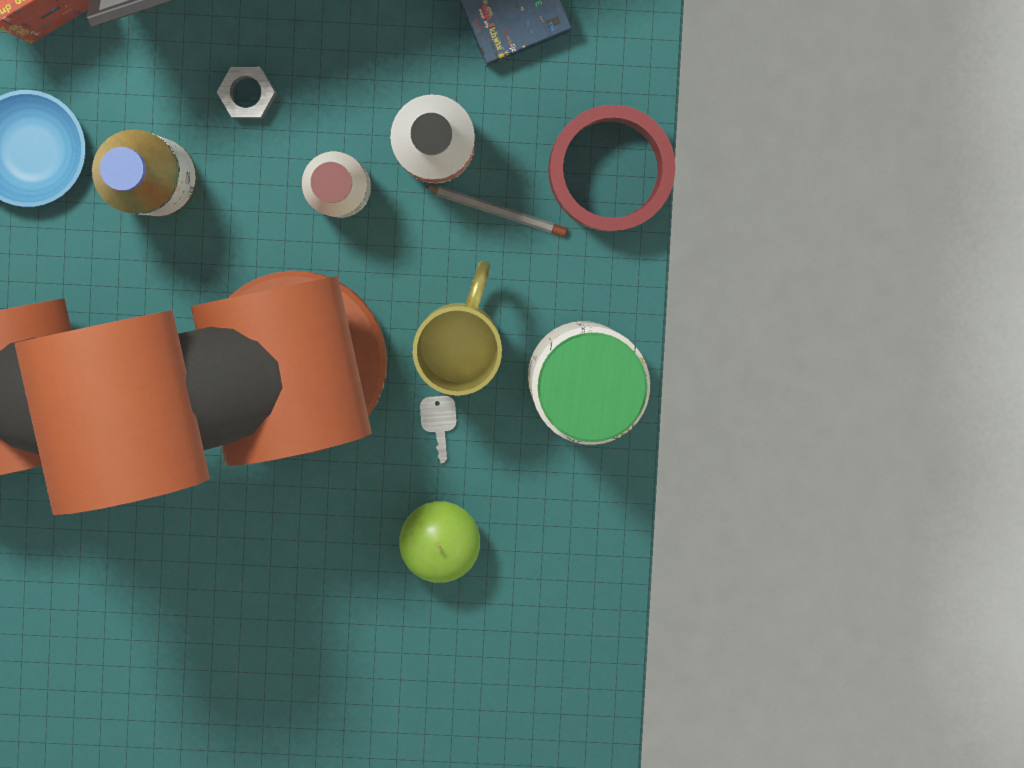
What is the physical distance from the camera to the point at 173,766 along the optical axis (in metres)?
1.66

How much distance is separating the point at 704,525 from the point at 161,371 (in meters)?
1.12

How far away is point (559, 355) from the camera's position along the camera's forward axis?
149.4 cm

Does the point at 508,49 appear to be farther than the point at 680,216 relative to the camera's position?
No

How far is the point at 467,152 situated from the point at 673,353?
2.888ft

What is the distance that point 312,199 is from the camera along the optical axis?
154.9 centimetres

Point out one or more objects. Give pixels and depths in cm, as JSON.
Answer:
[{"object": "pencil", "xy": [498, 210], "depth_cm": 162.6}, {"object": "bottle", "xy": [433, 138], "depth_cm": 149.0}]

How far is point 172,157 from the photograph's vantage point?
1508 millimetres

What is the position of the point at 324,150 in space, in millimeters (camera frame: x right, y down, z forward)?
(-146, -182, 1628)

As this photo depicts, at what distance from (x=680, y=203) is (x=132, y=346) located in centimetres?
111.1

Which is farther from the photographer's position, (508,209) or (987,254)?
(987,254)

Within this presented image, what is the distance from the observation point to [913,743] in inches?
94.65

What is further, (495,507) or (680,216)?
(680,216)

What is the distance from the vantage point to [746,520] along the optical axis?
2.38m

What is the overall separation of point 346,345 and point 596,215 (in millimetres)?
229

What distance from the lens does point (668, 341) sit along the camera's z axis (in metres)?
2.37

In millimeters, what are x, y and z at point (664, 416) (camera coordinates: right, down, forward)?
(174, 37, 2376)

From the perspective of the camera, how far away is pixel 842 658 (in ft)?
7.86
